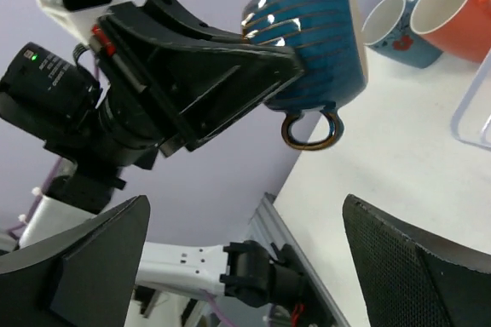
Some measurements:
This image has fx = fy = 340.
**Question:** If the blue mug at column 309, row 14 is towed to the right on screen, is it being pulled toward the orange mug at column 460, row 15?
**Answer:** Yes

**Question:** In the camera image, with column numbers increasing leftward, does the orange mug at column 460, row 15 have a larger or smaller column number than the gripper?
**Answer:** Smaller

